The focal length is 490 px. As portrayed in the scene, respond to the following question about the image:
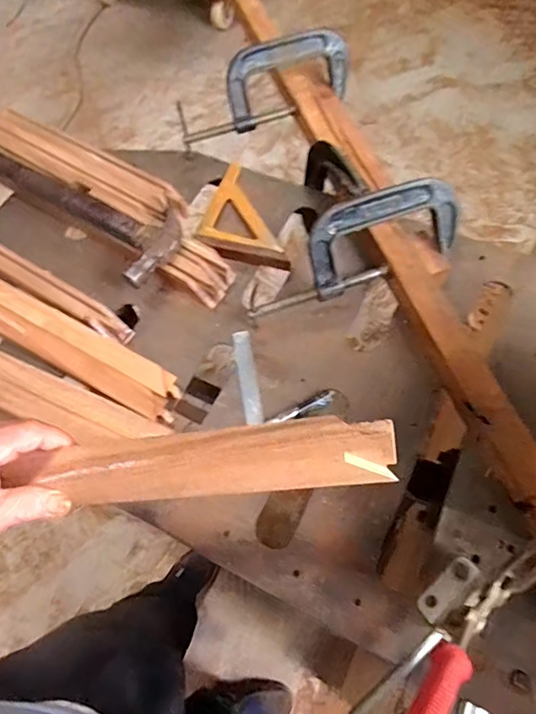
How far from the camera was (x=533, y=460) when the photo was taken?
1.559 ft

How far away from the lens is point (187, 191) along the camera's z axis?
75.3cm

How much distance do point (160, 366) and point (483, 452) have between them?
1.210ft

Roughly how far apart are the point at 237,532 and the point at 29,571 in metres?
1.052

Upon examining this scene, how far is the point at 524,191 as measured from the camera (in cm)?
173.2

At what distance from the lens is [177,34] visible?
2181 mm

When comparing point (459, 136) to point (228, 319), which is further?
point (459, 136)

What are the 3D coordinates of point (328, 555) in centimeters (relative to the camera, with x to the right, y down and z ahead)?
(6.1, 20.0, 49.6)

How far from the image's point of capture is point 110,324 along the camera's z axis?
60.5 cm

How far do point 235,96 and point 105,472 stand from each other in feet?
1.982

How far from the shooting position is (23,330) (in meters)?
0.593

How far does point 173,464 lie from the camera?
0.333 metres

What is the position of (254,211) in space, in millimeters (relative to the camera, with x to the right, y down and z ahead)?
(-19, -210, 706)

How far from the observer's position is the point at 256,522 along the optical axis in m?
0.515

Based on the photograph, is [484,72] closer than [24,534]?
No

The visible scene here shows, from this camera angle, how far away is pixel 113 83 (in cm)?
210.6

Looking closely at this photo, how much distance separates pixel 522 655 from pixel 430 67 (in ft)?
7.381

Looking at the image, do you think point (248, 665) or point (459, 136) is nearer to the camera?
point (248, 665)

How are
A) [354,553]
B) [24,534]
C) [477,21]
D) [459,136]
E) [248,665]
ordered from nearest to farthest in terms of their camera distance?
[354,553]
[248,665]
[24,534]
[459,136]
[477,21]

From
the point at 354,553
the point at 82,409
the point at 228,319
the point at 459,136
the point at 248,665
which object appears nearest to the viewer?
the point at 354,553

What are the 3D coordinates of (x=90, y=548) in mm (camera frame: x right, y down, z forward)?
(-472, 511, 1307)

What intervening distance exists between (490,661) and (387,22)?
8.398 ft

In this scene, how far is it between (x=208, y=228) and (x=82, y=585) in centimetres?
105.0
